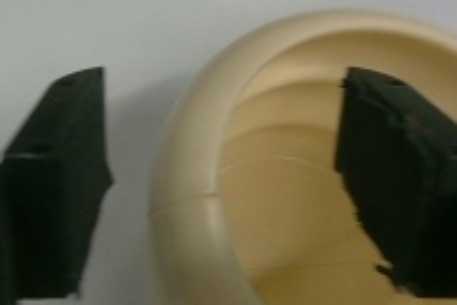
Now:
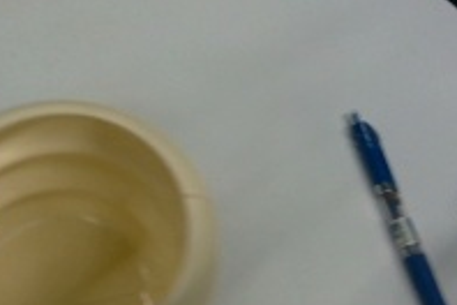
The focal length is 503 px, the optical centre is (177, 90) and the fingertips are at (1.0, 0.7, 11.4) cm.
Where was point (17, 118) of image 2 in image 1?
[307, 36]
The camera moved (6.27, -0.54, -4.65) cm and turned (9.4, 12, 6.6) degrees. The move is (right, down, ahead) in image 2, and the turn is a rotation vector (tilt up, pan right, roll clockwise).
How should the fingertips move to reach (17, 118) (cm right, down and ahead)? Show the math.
Match in image 1: (307, 36)
Lens distortion: small
Without the rotation = (307, 36) rotated by (-9.4, -12, -6.6) degrees = (196, 111)
Disparity in x = 196 − 17 = 179 px
Pixels from centre = 196 − 177 = 19 px
Depth = (focal length × move right − pixels from centre × move ahead) ÷ disparity = (503 × 6.27 − 19 × (-4.65)) ÷ 179 = (3153.81 − (-88.35)) ÷ 179 = 3242.16 ÷ 179 = 18.1 cm
Right of the camera = (x − centre x) × depth ÷ focal length = (17 − 177) × 18.1 ÷ 503 = -5.8 cm
Down from the camera = (y − centre y) × depth ÷ focal length = (118 − 90) × 18.1 ÷ 503 = 1.0 cm
Offset = (right, down, depth) − fingertips = (-5.8, 1.0, 18.1) − (1.0, 0.7, 11.4) = (-6.8, 0.3, 6.7) cm
Is that point where the fingertips would close? no
